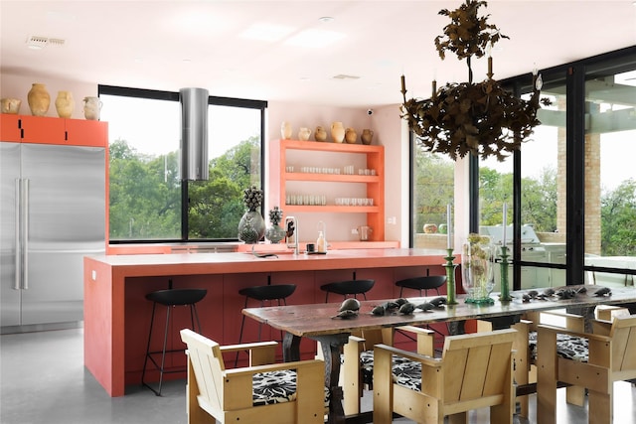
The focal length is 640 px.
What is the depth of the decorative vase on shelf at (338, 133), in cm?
965.6
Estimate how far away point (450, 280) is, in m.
3.72
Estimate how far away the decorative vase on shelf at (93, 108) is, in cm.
768.4
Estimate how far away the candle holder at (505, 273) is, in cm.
394.3
